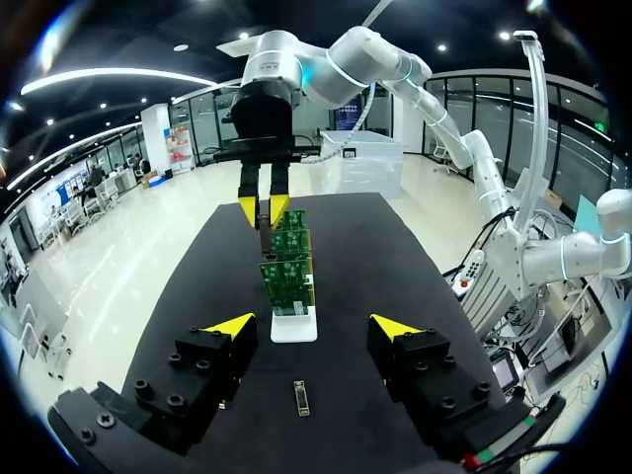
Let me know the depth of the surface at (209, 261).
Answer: Somewhere near 51.6 cm.
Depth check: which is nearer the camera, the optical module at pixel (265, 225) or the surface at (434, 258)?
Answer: Closer: the optical module at pixel (265, 225)
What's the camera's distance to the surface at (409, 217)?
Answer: Close to 225.0 cm.
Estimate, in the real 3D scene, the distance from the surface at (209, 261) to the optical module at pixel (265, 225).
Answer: Just about 38.2 cm.
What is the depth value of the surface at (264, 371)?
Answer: I'd estimate 27.6 cm.
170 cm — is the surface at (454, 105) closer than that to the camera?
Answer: No.
